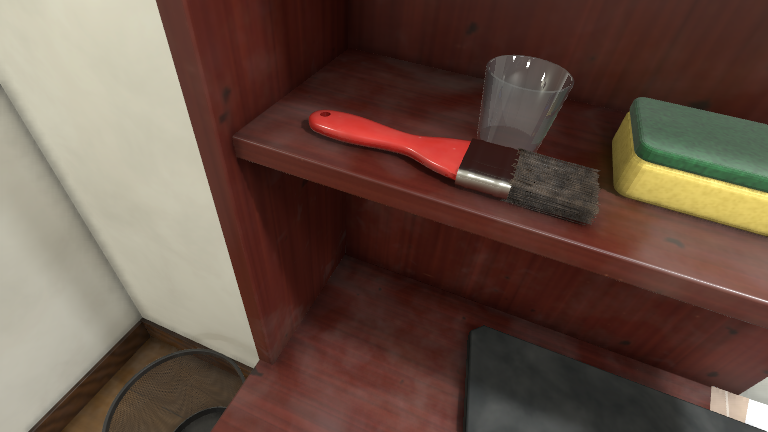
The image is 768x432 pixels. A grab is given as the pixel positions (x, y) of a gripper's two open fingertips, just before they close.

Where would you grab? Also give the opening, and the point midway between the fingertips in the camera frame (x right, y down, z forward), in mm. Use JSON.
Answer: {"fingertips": [[455, 206], [501, 143]], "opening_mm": 71, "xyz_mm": [54, -24, 223]}

